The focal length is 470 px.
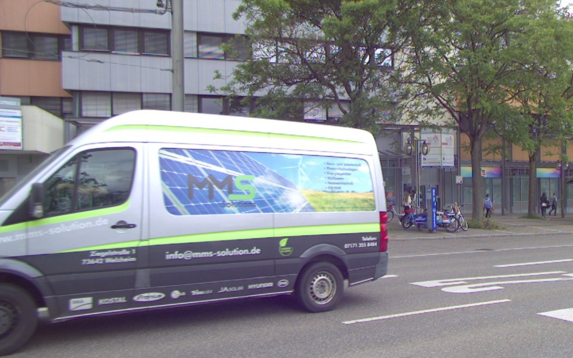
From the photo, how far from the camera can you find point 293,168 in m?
6.47

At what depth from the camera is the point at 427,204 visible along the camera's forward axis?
19137 mm

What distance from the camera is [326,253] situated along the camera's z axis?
258 inches

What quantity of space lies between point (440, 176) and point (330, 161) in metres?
27.9

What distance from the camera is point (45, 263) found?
5.23 m

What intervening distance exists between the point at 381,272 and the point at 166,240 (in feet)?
10.3

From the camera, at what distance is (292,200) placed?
251 inches

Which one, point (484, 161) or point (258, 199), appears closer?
point (258, 199)

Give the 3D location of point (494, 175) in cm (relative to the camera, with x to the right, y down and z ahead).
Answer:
(1635, -31, 3555)

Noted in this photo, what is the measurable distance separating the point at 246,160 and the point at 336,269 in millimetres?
1944

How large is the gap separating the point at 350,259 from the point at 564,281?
14.1ft

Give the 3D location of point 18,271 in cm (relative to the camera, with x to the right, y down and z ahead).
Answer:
(-266, 90, 513)

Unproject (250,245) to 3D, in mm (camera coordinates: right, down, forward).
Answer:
(-447, 821, 6129)

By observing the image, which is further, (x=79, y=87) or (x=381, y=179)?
(x=79, y=87)

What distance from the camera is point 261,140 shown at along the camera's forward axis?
6.34 m

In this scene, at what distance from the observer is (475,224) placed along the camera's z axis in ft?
69.9

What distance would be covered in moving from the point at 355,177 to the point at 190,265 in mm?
2608

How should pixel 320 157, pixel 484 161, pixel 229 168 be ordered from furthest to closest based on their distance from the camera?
pixel 484 161 > pixel 320 157 > pixel 229 168

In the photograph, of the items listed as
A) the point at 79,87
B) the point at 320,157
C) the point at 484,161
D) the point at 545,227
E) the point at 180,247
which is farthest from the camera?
the point at 484,161

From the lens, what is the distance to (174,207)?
5766 mm

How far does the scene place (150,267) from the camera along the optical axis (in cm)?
558

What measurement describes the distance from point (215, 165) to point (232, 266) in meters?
1.23

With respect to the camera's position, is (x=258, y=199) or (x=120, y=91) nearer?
(x=258, y=199)
